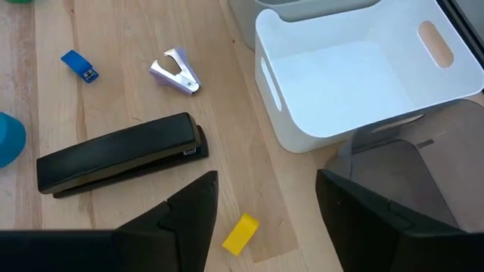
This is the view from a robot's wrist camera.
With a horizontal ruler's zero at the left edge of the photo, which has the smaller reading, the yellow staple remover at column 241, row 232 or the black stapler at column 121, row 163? the black stapler
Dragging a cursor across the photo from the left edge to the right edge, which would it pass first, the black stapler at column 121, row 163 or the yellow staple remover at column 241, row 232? the black stapler
